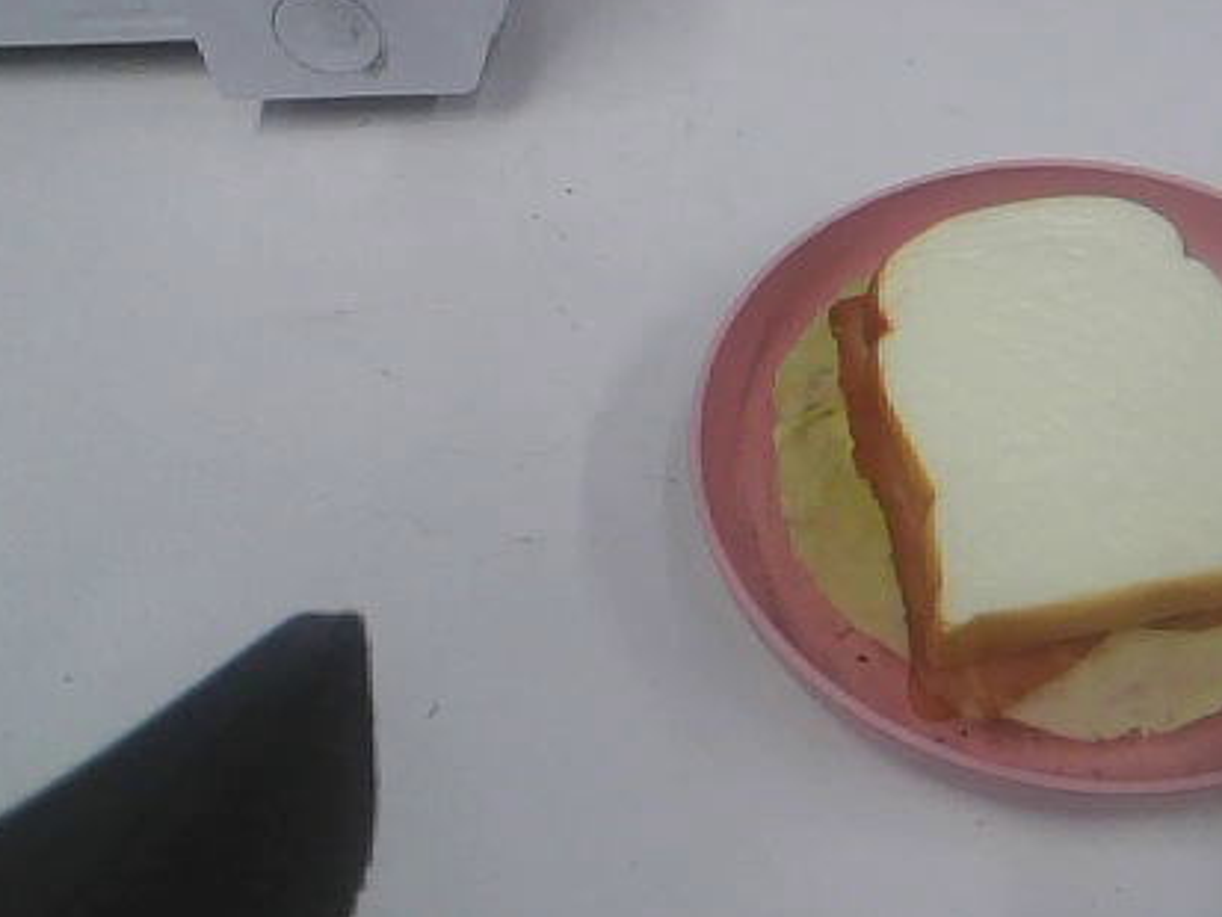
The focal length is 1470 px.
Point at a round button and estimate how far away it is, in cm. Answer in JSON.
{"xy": [329, 31], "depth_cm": 50.3}
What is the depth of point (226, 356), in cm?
47.3
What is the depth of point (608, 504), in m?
0.429
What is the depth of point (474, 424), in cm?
45.0
